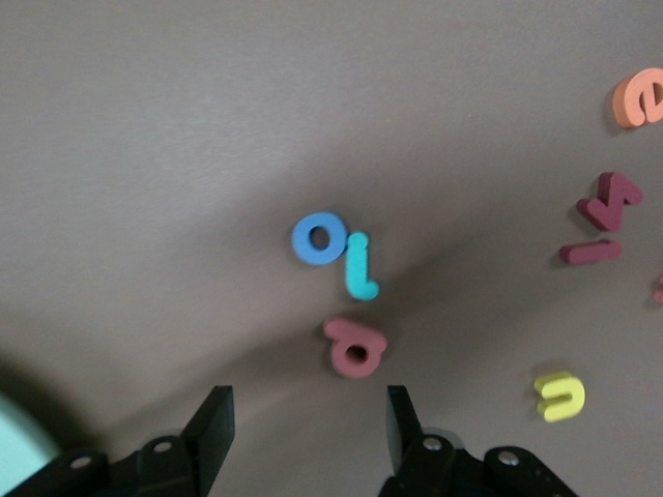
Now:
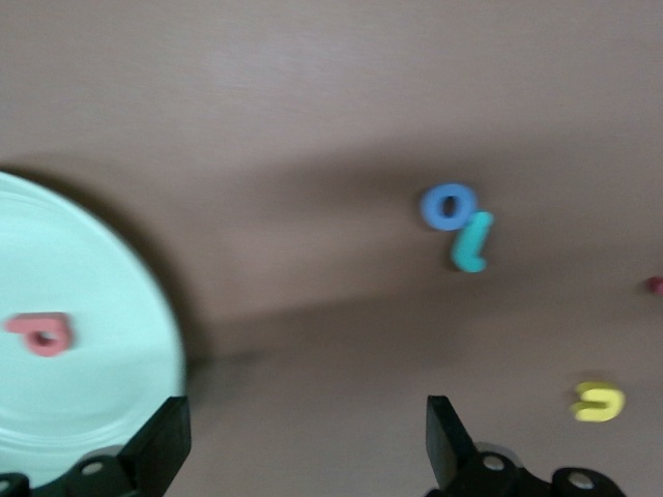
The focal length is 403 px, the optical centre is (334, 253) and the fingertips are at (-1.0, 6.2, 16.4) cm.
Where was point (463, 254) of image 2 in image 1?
[356, 282]
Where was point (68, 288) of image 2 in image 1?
out of view
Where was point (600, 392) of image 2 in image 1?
[558, 385]
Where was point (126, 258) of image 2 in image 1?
out of view
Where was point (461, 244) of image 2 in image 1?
[350, 273]
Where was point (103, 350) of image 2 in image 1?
out of view
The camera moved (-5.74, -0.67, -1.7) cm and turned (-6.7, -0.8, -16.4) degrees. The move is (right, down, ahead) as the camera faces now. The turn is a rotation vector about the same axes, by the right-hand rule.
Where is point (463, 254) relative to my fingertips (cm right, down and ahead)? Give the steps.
In image 1: (356, 282)
Lens distortion: small
Corrected for the turn = (356, 282) rotated by (6.7, 0.8, 16.4) degrees = (359, 241)
Shift in x = 359 - 463 = -104 px
Pixels from centre = 359 - 334 = 25 px
Depth = (focal length * move right - pixels from centre * move ahead) / shift = (403 * (-5.74) - 25 * (-1.7)) / (-104) = (-2313.22 - (-42.5)) / (-104) = -2270.72 / (-104) = 21.8 cm
Right of the camera = (x - centre x) * depth / focal length = (463 - 334) * 21.8 / 403 = 7.0 cm
Down from the camera = (y - centre y) * depth / focal length = (254 - 253) * 21.8 / 403 = 0.1 cm
Offset = (right, down, depth) - fingertips = (7.0, 0.1, 21.8) - (-1.0, 6.2, 16.4) = (8.0, -6.1, 5.4) cm
Between the fingers? no
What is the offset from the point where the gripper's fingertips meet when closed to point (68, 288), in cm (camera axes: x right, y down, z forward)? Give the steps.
In image 1: out of view, so can't triangulate
Estimated depth ~ 21.9 cm
Right of the camera = (x - centre x) * depth / focal length = (68 - 334) * 21.9 / 403 = -14.5 cm
Down from the camera = (y - centre y) * depth / focal length = (288 - 253) * 21.9 / 403 = 1.9 cm
Offset = (right, down, depth) - fingertips = (-14.5, 1.9, 21.9) - (-1.0, 6.2, 16.4) = (-13.5, -4.3, 5.5) cm
Between the fingers? no
